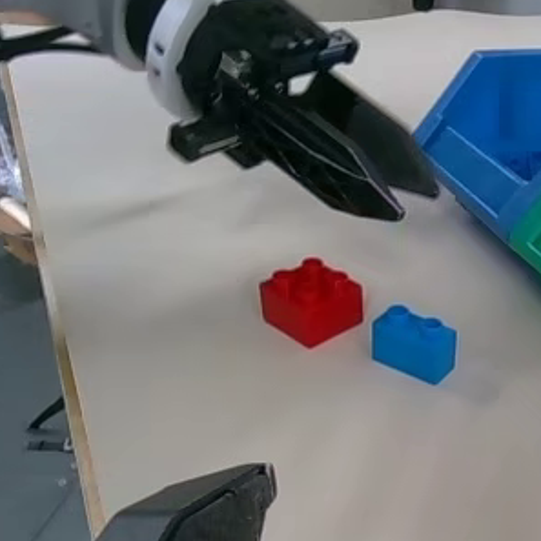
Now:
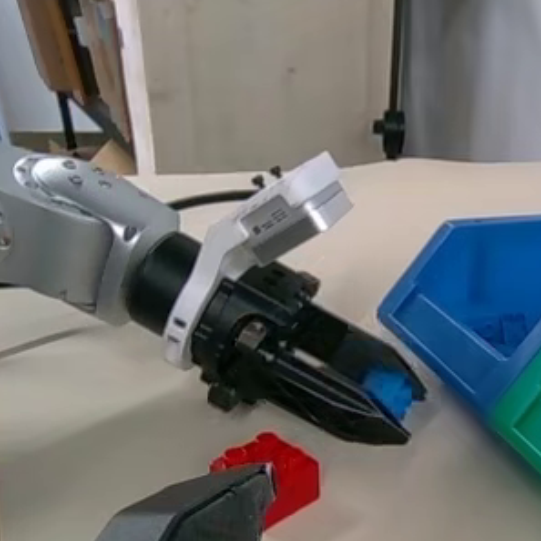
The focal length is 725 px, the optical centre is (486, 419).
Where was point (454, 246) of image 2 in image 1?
[482, 77]
